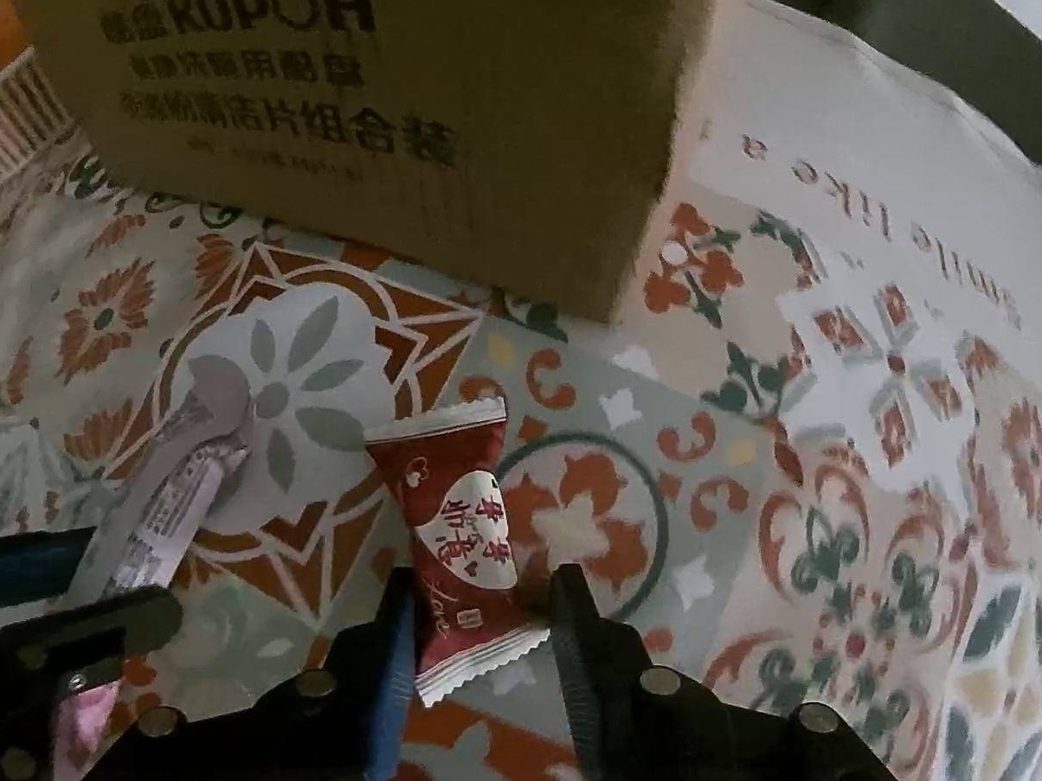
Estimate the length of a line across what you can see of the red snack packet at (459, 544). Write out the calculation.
True size ≈ 6.2 cm
Edges: (432, 410), (486, 671)
Size in the image = √((486 - 432)² + (671 - 410)²) = 267 px
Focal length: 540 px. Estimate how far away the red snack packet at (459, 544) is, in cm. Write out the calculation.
Distance from the camera = focal length × true size / size in the image = 540 × 6.2 / 267 = 12.5 cm
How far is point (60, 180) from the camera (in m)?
0.202
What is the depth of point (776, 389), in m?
0.143
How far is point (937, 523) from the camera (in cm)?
12.6
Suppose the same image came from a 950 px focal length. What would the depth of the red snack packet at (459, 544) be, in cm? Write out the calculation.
Distance from the camera = focal length × true size / size in the image = 950 × 6.2 / 267 = 22.1 cm
